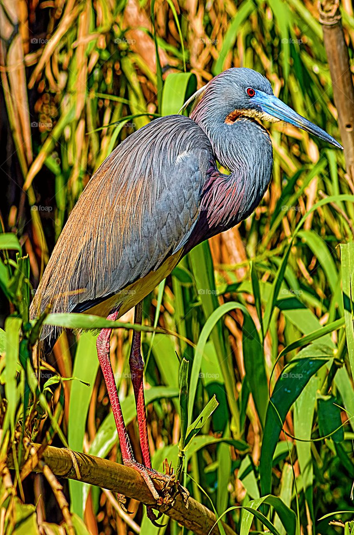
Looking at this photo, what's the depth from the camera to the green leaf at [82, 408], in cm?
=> 90.6 centimeters.
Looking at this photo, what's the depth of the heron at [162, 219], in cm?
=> 85.1 centimeters.
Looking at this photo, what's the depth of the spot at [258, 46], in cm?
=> 111.0 centimeters.
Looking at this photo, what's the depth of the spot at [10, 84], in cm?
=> 111.0 centimeters.
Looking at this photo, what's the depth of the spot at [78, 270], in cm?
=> 84.9 centimeters.
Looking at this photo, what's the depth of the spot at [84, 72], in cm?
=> 106.3 centimeters.
